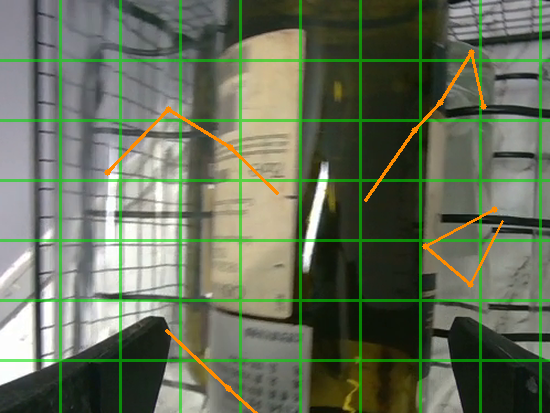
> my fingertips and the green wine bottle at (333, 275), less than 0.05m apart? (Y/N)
Y.
